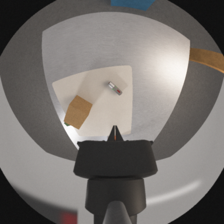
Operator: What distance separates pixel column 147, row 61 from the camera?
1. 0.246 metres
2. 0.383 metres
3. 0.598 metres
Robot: 1
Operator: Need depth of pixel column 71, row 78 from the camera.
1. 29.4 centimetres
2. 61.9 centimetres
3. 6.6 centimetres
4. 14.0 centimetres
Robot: 1
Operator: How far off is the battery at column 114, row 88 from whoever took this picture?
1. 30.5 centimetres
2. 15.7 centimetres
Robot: 1
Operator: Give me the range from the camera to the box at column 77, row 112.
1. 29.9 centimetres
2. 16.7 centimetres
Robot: 1
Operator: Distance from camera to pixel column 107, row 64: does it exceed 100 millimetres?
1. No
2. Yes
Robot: 2
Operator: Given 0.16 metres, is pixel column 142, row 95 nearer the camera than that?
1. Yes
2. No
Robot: 2
